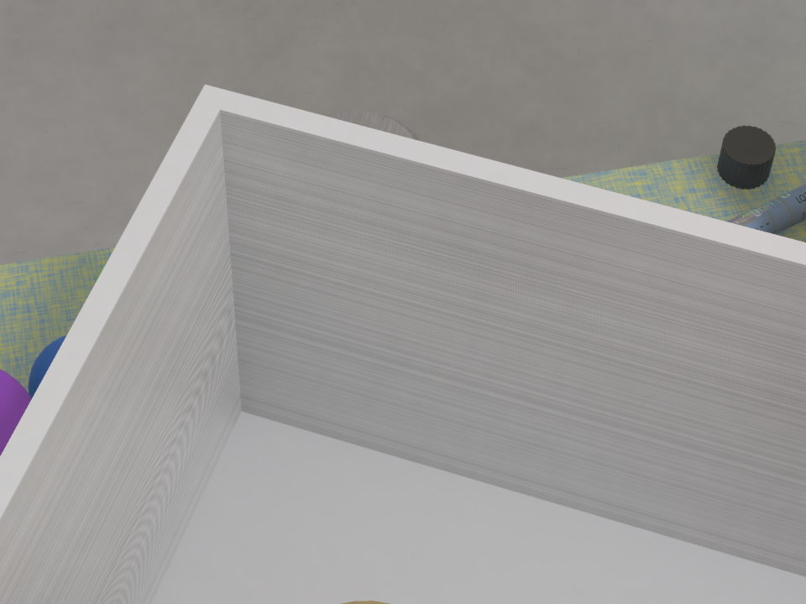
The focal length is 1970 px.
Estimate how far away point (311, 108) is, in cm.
206.1
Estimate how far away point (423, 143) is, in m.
0.79
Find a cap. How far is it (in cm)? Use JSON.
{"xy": [745, 157], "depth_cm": 105.9}
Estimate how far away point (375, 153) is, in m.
0.79
